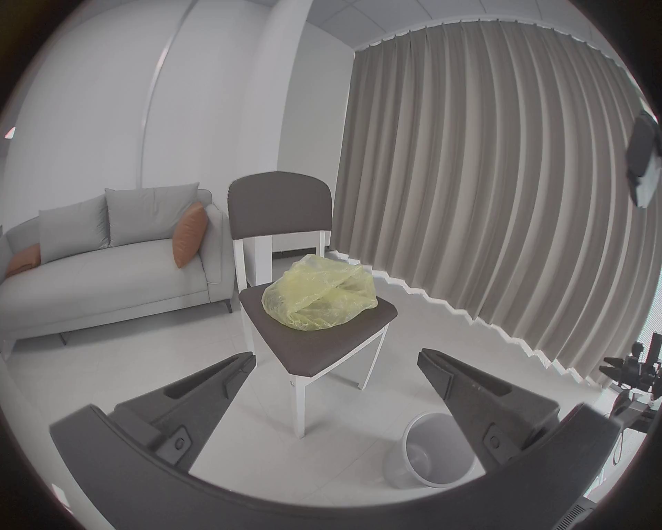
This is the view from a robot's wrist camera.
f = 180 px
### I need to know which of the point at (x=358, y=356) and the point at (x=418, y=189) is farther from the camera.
the point at (x=418, y=189)

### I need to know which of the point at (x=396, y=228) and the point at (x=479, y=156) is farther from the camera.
the point at (x=396, y=228)

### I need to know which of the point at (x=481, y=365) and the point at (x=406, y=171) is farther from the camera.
the point at (x=406, y=171)

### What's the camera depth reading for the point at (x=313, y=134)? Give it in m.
1.78 metres

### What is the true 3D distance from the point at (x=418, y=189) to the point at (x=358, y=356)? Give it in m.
1.53 metres

